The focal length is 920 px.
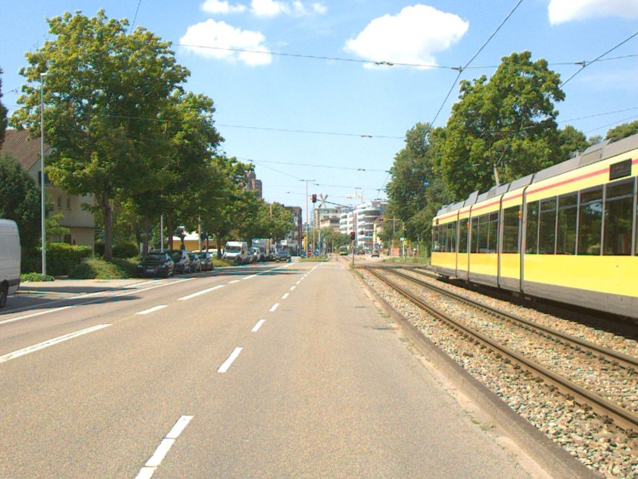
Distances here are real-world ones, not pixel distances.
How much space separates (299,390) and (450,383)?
2.08 m

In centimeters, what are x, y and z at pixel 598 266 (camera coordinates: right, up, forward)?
(531, -48, 1756)

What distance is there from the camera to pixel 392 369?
12.2 meters

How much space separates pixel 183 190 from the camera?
6769 centimetres

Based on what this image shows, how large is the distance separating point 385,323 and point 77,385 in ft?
35.9

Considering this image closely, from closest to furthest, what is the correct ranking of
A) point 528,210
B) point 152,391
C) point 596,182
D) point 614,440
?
point 614,440 → point 152,391 → point 596,182 → point 528,210

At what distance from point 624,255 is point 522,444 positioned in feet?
30.5

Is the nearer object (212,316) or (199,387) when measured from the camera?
(199,387)

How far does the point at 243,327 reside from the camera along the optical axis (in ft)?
61.6

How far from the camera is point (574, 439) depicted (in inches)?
291

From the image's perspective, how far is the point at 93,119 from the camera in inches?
2277

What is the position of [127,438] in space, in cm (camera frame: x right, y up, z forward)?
(-155, -154, 744)

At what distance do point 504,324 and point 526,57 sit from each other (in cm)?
5954

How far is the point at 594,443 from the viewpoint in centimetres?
743

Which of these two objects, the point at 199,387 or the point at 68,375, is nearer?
the point at 199,387

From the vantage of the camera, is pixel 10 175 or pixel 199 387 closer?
pixel 199 387

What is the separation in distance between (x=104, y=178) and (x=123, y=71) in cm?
612

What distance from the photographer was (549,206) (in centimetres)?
2214

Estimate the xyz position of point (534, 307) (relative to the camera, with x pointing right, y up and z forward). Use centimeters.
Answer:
(583, -175, 2501)

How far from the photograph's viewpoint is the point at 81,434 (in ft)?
25.0

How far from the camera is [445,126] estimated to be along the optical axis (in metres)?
77.2

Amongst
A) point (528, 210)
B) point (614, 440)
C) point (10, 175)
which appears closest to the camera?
point (614, 440)

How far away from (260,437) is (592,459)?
264 cm
